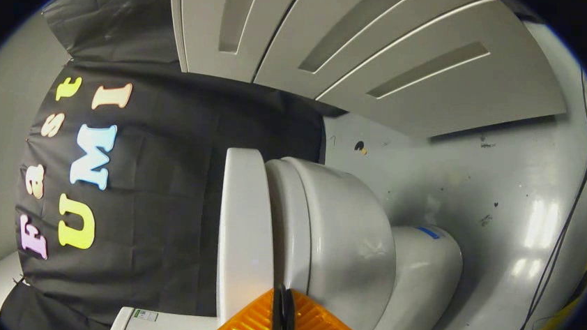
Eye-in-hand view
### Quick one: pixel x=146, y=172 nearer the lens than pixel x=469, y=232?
No.

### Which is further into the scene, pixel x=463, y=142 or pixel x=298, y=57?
Pixel x=463, y=142.

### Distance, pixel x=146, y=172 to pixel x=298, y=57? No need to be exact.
1030 millimetres.

